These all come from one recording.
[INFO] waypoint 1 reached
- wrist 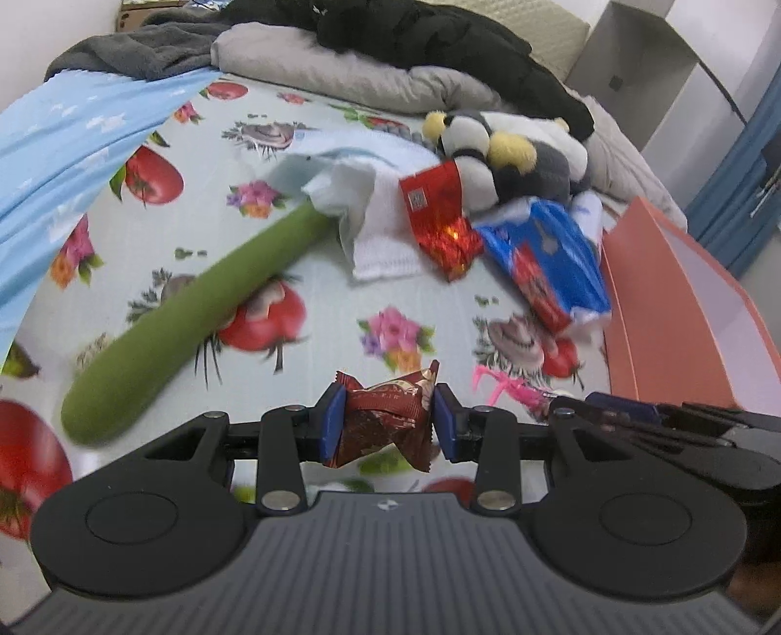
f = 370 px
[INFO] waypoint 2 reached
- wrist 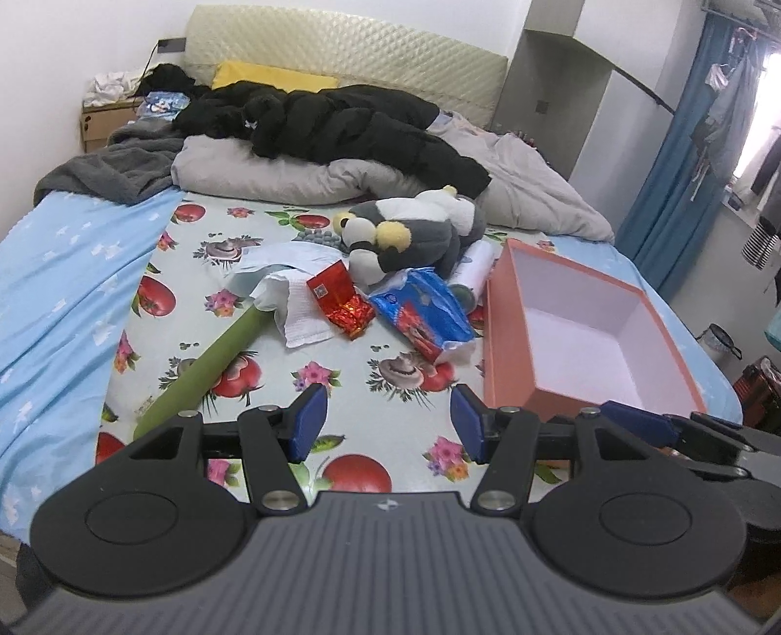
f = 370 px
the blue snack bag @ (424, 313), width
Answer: 89 mm
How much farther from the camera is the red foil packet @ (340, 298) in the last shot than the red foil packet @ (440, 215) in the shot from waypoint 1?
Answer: 178 mm
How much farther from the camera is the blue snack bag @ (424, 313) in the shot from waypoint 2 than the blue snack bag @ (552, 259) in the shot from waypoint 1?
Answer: 181 mm
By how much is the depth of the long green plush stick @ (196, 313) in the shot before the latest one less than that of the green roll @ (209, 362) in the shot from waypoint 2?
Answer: 177 mm
